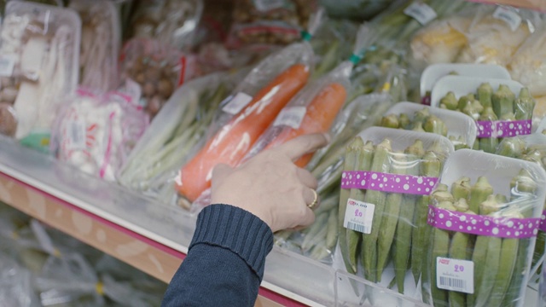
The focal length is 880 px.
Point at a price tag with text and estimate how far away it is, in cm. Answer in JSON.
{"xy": [455, 275], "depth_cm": 84.4}
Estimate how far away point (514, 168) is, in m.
0.851
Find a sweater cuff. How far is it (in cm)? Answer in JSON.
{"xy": [235, 234], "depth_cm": 89.9}
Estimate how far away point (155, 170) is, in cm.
122.5
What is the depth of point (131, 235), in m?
1.156
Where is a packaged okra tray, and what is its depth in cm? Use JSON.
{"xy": [388, 204], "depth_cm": 90.7}
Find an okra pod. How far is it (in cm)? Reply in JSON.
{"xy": [406, 218], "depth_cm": 90.4}
